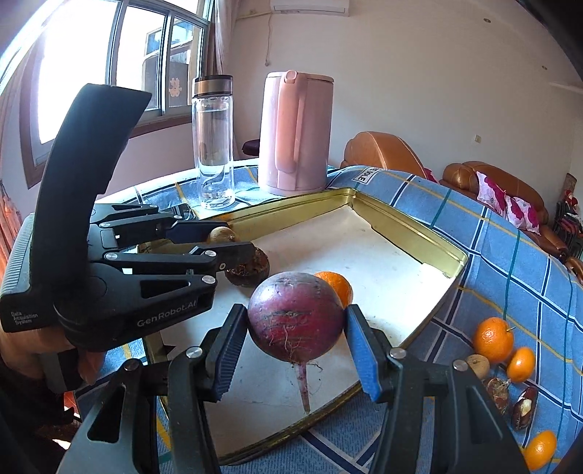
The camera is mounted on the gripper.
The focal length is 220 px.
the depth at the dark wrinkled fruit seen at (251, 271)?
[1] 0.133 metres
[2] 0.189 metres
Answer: 2
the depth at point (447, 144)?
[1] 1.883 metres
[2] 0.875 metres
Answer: 1
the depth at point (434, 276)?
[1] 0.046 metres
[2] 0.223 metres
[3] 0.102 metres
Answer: 2
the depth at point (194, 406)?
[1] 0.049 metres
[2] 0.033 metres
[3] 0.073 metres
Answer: 1
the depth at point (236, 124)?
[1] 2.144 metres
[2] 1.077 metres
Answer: 1
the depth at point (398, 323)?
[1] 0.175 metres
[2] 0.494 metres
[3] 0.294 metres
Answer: 1
